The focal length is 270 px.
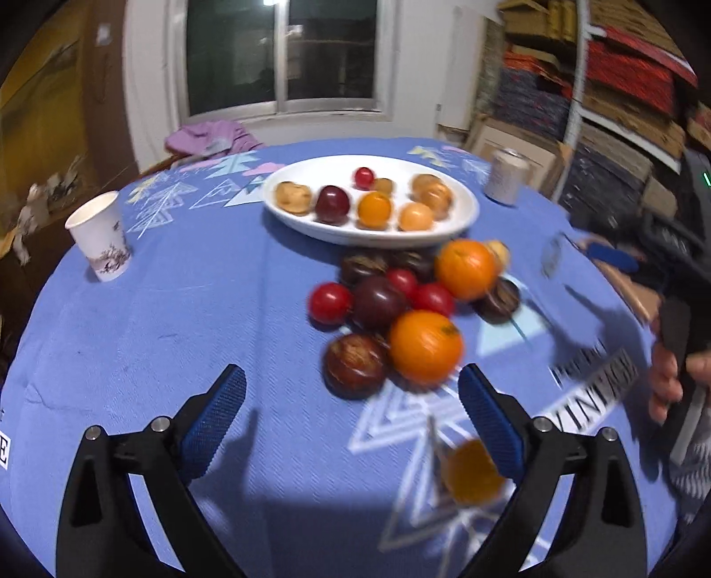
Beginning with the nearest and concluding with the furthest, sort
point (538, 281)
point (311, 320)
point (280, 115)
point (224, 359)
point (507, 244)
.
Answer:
point (224, 359), point (311, 320), point (538, 281), point (507, 244), point (280, 115)

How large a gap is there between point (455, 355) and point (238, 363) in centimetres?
13.5

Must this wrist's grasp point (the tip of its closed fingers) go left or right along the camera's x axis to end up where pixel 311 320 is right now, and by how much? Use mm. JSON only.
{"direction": "left", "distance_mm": 29}

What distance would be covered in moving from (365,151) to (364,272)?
0.42 metres

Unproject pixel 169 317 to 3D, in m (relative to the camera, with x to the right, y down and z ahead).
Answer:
(-0.150, 0.020, 0.188)

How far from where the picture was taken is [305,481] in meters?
0.12

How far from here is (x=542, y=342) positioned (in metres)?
0.18

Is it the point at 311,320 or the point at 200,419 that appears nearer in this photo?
the point at 200,419

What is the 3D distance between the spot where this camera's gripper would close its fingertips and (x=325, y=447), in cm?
5.1

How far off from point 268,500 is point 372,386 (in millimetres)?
87

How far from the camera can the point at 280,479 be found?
0.12 metres

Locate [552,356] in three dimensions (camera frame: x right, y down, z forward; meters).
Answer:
(0.163, 0.051, 0.174)

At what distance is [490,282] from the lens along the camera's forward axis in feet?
0.61

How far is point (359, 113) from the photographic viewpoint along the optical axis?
4.074 ft

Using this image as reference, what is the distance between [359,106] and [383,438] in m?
1.59

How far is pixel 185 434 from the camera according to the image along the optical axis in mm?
62

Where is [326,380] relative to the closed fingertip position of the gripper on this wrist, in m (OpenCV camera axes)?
(-0.014, 0.017, 0.026)

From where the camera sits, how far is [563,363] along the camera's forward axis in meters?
0.17

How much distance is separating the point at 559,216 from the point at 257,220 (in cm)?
49.6

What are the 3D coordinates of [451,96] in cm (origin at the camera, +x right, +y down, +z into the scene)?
(57.3, -112.5, 118.7)

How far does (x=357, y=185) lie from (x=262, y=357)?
0.27 meters

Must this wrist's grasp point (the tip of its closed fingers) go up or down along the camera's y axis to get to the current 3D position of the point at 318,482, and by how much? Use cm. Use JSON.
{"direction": "down", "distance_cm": 6.3}

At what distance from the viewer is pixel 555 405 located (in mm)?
143

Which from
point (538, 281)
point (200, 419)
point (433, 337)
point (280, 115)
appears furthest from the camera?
point (280, 115)

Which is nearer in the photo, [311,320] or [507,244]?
[311,320]

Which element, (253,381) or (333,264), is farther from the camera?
(333,264)

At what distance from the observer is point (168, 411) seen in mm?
133
